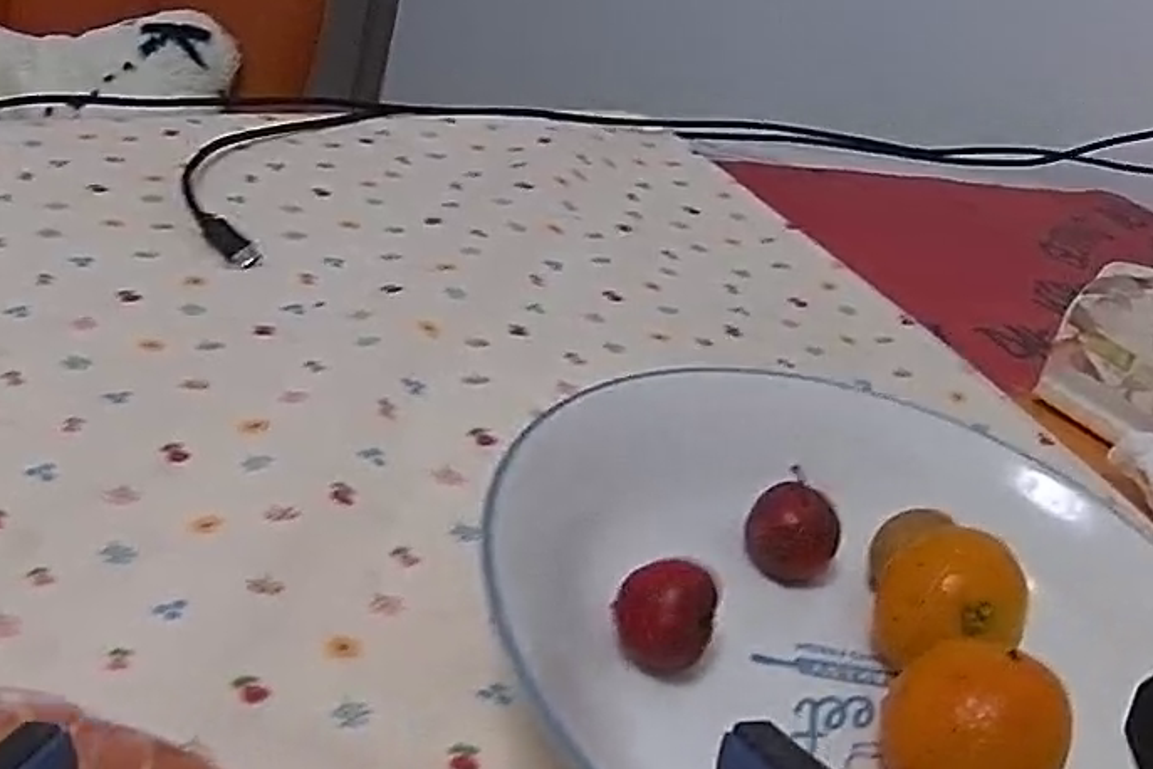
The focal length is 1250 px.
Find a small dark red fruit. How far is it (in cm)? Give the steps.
Position in the image: (662, 617)
Edge pixels: (651, 672), (674, 558)
Apparent size = √((674 - 651)² + (672 - 558)²) = 116 px
Real size ≈ 2.6 cm
Depth = focal length · real size / apparent size = 1250 · 2.6 / 116 = 28.0 cm
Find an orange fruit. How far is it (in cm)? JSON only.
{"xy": [979, 722], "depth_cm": 23.7}
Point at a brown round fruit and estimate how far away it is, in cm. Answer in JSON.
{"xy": [903, 526], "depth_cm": 30.6}
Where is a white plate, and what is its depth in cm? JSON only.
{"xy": [652, 465], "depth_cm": 31.4}
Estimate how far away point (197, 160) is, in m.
0.478
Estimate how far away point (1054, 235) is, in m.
0.680
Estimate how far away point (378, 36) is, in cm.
188.9
